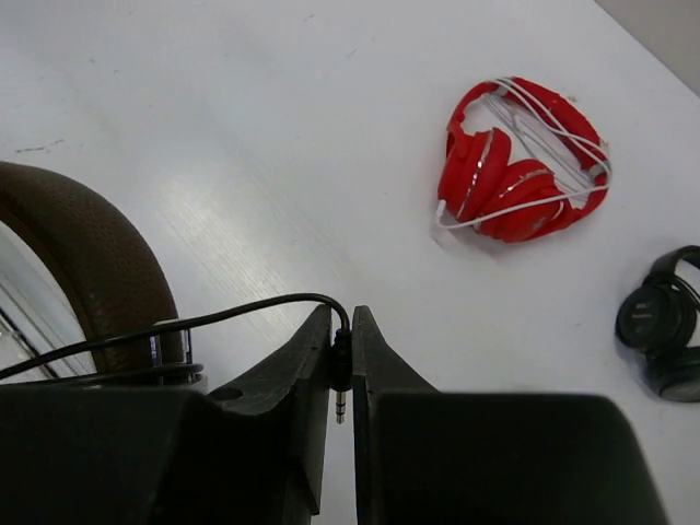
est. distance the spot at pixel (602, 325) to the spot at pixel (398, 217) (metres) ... 0.237
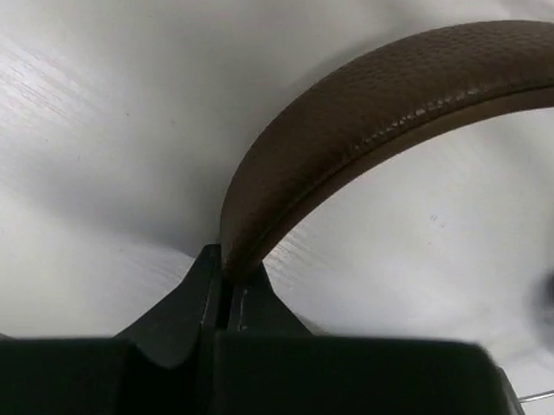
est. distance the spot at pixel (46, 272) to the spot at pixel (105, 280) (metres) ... 0.018
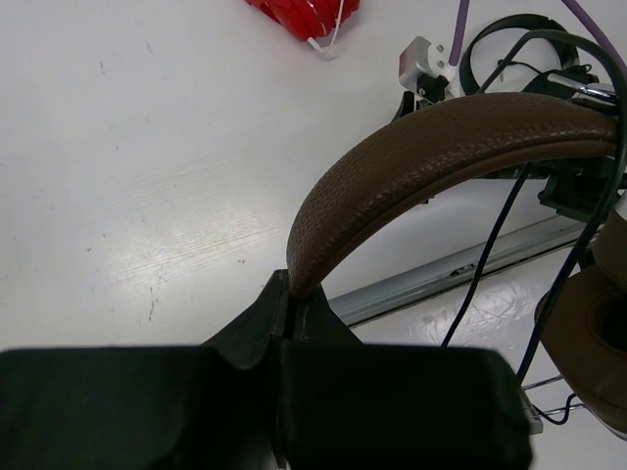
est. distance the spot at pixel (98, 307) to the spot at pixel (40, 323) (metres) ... 0.072
